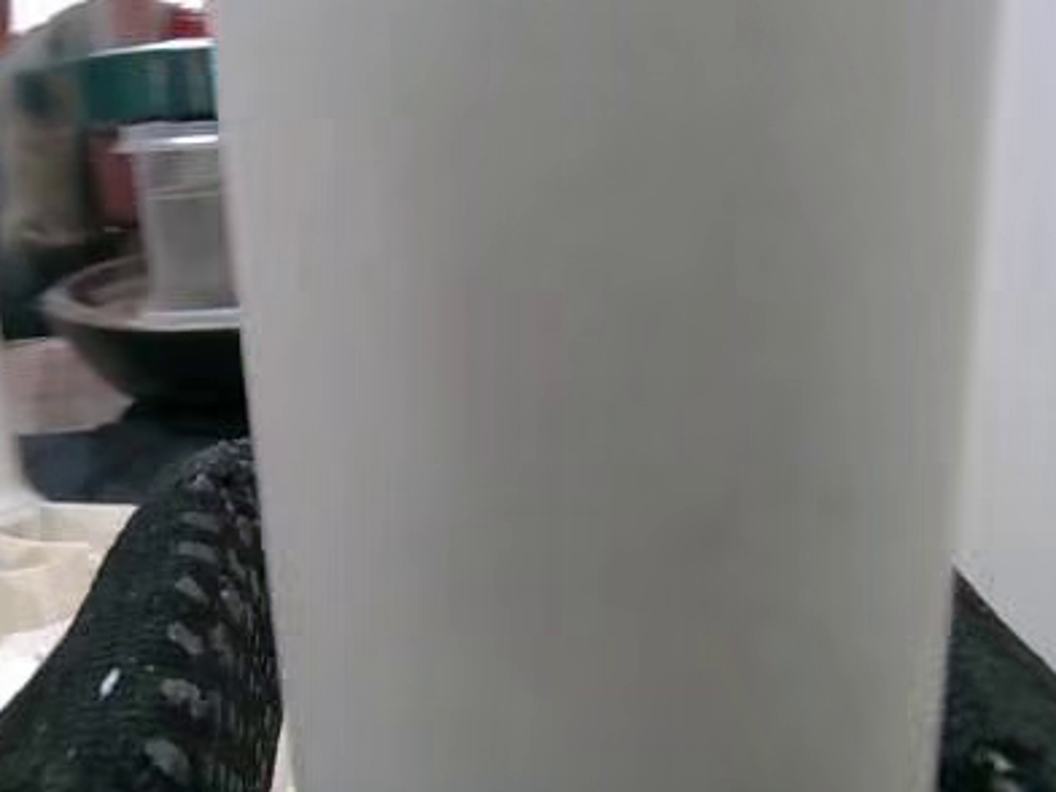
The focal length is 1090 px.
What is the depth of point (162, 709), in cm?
6.3
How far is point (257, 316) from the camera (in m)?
0.060
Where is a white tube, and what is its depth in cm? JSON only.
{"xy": [607, 424], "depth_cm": 5.4}
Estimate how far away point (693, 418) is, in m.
0.053
